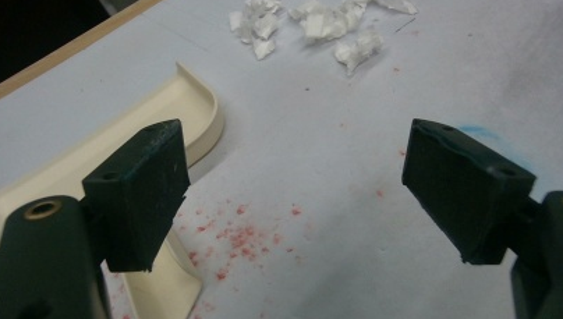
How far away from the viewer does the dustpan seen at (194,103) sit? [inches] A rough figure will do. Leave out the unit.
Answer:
9
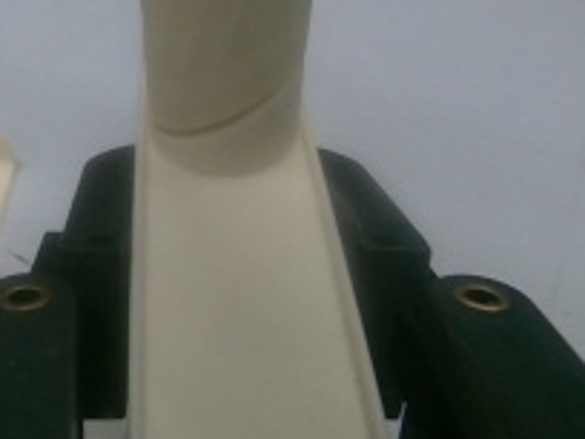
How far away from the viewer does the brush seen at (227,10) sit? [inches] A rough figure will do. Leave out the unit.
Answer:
3
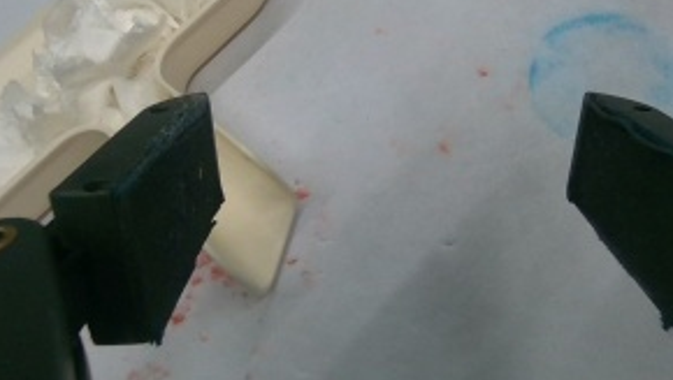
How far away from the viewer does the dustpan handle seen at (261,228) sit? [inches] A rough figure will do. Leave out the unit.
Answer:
6
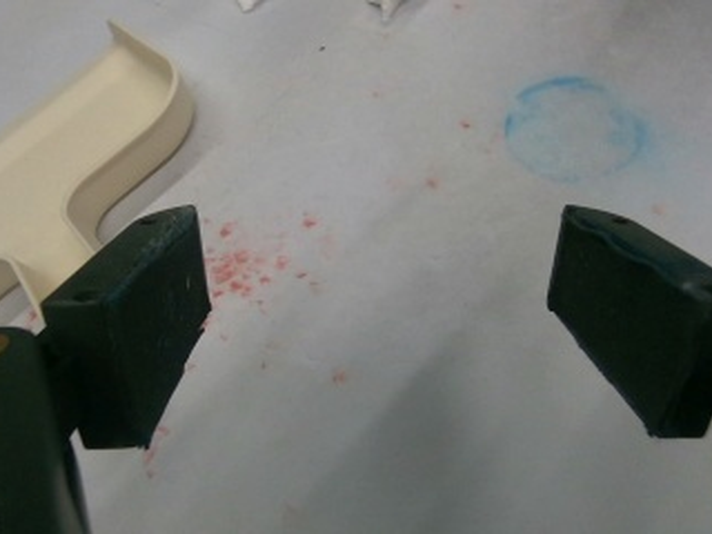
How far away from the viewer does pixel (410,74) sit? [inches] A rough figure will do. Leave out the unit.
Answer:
8
